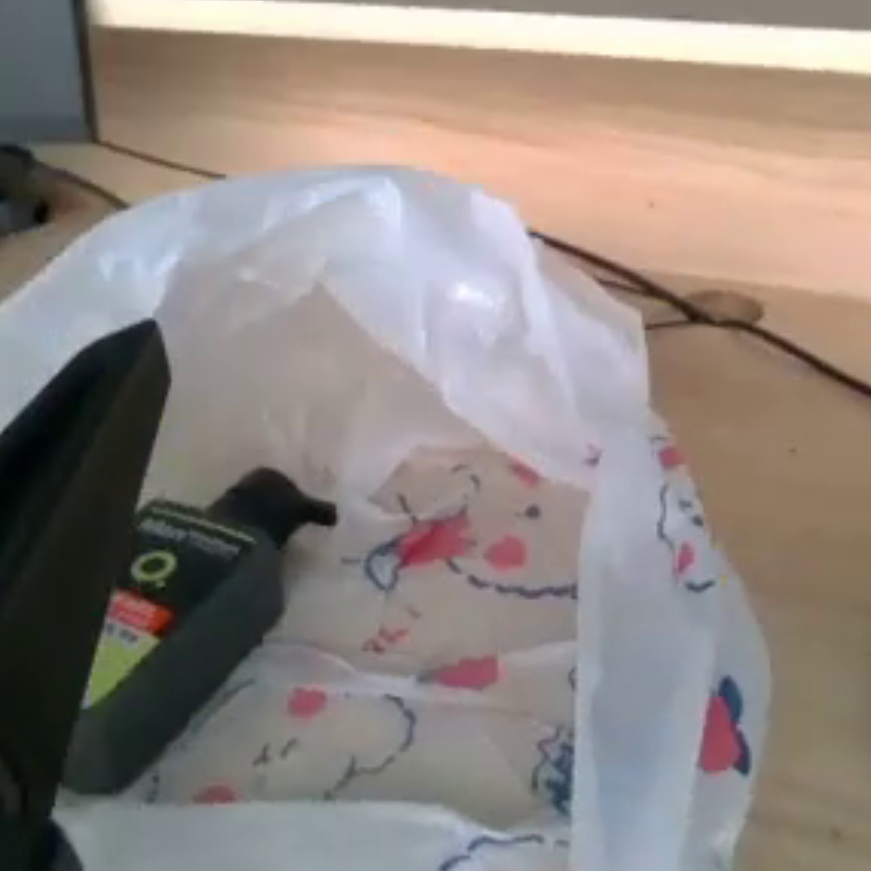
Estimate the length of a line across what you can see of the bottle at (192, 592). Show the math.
Physical span ≈ 13.5 cm
Edge pixels: (79, 789), (264, 469)
Span in the image = √((264 − 79)² + (789 − 469)²) = 370 px
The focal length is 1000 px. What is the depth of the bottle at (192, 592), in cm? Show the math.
Depth = focal length × physical span / span in the image = 1000 × 13.5 / 370 = 36.5 cm
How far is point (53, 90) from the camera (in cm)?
55.3
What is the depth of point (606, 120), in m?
0.581
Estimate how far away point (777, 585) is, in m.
0.397
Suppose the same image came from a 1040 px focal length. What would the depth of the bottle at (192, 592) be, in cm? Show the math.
Depth = focal length × physical span / span in the image = 1040 × 13.5 / 370 = 37.9 cm
